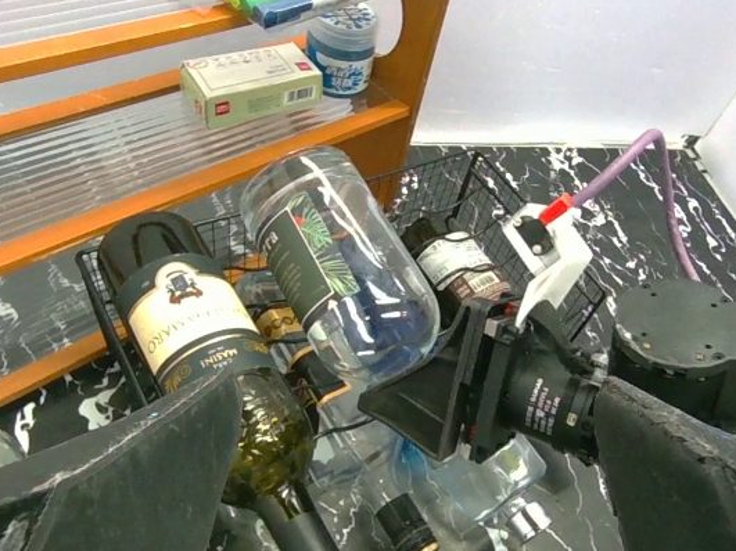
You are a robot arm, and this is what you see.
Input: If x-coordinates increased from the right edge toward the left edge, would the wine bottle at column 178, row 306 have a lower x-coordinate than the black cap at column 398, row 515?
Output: No.
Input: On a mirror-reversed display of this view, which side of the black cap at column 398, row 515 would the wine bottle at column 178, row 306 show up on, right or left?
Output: Right.
